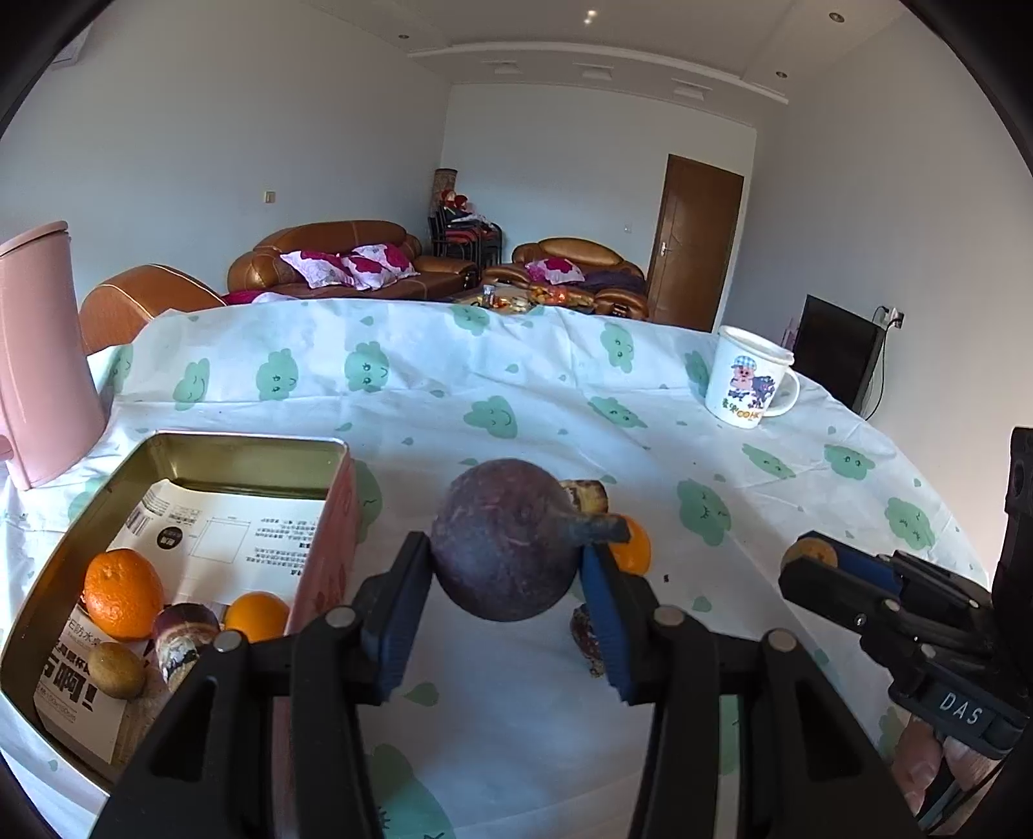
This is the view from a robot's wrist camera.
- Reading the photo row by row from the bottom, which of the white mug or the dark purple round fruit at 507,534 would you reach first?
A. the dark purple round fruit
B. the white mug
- A.
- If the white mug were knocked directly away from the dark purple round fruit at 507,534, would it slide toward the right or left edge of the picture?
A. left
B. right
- B.
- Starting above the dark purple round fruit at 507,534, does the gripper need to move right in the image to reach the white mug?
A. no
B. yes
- B.
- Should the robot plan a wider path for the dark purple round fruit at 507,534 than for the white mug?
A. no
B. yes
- A.
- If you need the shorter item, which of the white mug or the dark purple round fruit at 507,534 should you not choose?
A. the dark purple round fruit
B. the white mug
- B.
